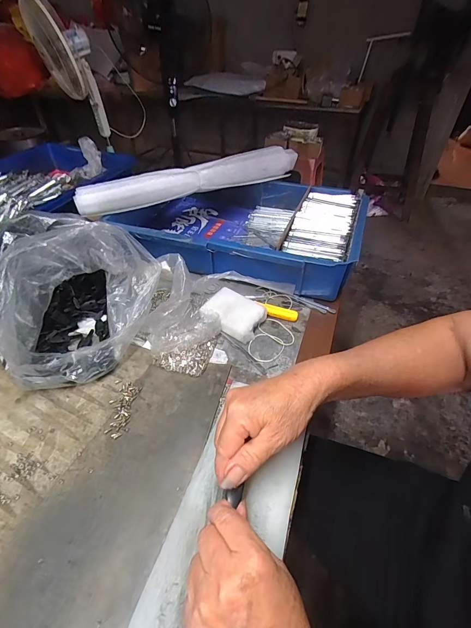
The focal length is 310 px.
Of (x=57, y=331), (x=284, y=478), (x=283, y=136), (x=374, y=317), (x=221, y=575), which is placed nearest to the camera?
(x=221, y=575)

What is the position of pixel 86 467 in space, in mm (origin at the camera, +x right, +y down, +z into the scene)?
(-147, 151, 309)

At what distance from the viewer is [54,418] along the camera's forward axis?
348 mm

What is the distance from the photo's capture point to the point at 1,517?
27.8 centimetres

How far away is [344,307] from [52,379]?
49.36 inches

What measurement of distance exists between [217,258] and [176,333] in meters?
0.145

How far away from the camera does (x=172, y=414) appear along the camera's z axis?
0.351m

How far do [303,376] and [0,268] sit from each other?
310 mm

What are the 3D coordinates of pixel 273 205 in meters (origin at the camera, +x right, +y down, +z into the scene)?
(0.082, -0.231, 0.670)

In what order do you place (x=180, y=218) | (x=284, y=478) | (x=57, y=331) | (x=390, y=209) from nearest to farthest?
(x=284, y=478), (x=57, y=331), (x=180, y=218), (x=390, y=209)

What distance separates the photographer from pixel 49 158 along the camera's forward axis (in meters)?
0.806

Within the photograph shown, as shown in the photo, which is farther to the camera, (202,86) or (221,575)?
(202,86)

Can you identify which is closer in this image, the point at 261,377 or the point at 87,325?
the point at 261,377

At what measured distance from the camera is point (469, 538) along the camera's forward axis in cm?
22.7

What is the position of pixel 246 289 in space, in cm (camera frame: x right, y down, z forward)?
(1.8, -4.0, 52.1)

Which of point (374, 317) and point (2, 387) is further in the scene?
point (374, 317)

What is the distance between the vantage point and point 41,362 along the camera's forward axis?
36.6cm

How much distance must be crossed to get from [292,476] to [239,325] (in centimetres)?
19.6

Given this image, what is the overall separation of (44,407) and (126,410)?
0.312 feet

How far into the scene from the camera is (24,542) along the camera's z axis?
0.264 m

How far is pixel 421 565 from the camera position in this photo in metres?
0.279

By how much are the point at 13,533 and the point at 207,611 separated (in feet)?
0.621

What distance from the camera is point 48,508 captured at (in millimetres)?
281
